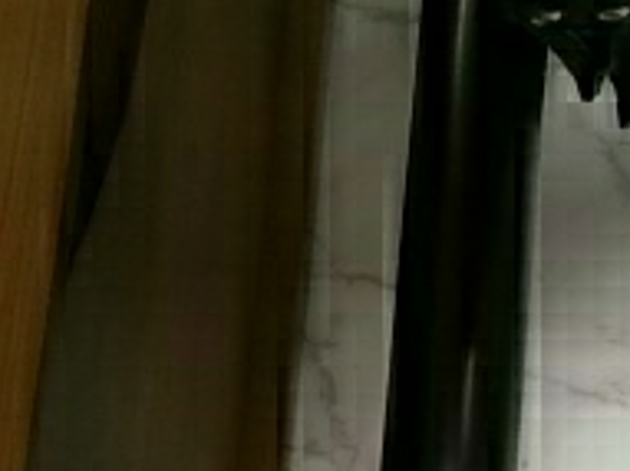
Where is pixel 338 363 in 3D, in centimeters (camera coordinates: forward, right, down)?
(23.6, 0.5, 3.0)

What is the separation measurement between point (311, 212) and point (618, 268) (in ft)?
0.242

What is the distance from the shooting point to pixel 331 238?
244 mm

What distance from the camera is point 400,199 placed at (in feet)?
0.800

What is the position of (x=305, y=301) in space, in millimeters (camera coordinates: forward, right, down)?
(239, -2, 16)

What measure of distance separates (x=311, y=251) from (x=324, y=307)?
0.54 inches

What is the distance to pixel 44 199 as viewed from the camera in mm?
123

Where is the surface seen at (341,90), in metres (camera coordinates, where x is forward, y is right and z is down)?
(0.250, 0.007, -0.035)

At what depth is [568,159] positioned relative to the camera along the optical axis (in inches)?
9.44

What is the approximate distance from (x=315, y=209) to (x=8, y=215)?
127 millimetres

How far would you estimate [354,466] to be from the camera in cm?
23.1

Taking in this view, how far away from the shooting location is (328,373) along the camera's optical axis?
23.6 cm

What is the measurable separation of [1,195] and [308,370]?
123 millimetres

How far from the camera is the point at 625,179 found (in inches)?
9.32

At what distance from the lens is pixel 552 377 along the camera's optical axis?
231 mm

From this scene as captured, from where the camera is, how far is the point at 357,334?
23.7 cm

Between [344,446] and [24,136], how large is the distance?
12.9 cm
